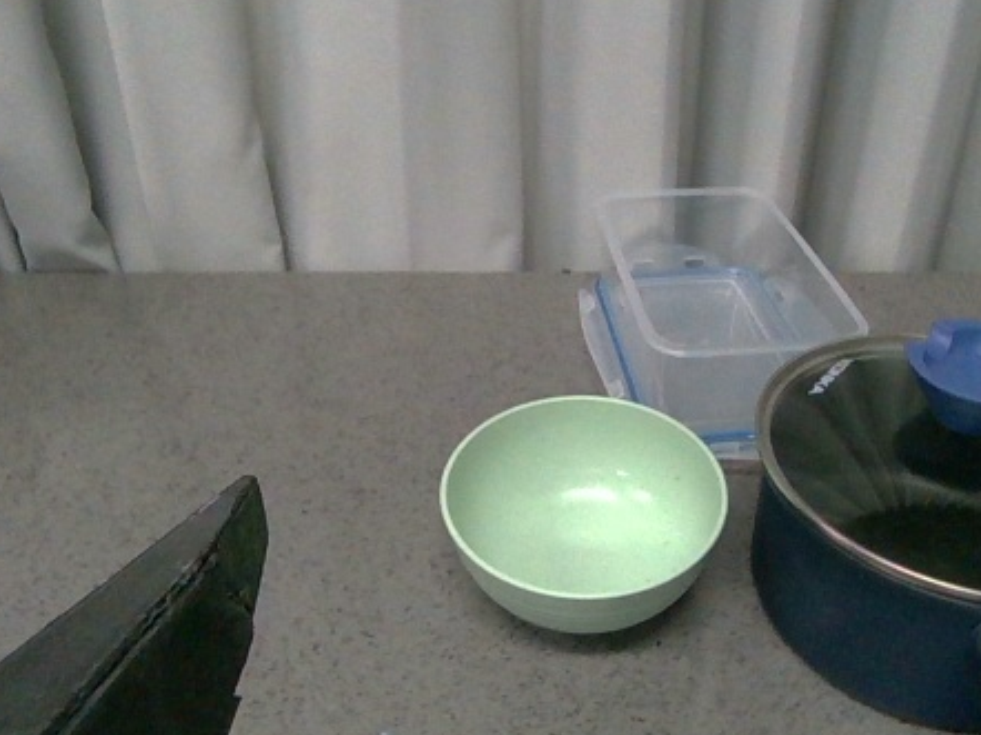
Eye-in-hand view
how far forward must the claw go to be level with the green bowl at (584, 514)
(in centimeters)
Looks like 27.0 cm.
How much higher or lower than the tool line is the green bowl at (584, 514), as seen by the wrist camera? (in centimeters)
Target offset 26.1 cm down.
